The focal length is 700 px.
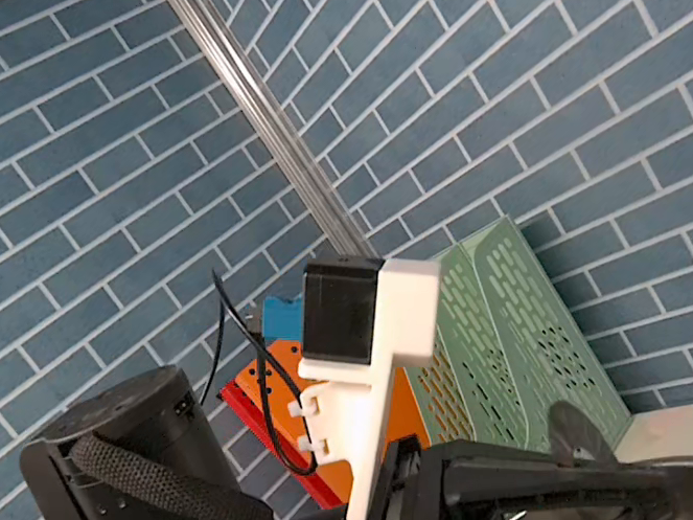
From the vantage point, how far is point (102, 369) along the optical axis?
2.705ft

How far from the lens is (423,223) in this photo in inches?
37.45

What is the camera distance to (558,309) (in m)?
0.819

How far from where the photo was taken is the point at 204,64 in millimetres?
997

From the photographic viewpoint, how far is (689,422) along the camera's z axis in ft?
2.484

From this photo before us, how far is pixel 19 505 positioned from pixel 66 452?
57.9cm

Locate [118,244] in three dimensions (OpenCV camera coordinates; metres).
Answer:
(-0.279, -0.011, 0.875)

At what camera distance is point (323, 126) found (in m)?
0.980

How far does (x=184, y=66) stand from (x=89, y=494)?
79.8cm

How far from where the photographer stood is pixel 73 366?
0.810 m

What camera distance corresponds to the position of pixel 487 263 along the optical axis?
0.788 metres

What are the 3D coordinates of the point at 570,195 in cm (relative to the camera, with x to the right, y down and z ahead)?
(24.0, -5.7, 79.4)

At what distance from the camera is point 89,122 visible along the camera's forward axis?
2.953 feet

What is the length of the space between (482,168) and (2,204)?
21.76 inches

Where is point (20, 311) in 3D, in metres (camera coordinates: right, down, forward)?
(-0.373, 0.059, 0.799)

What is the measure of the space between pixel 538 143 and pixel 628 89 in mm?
107
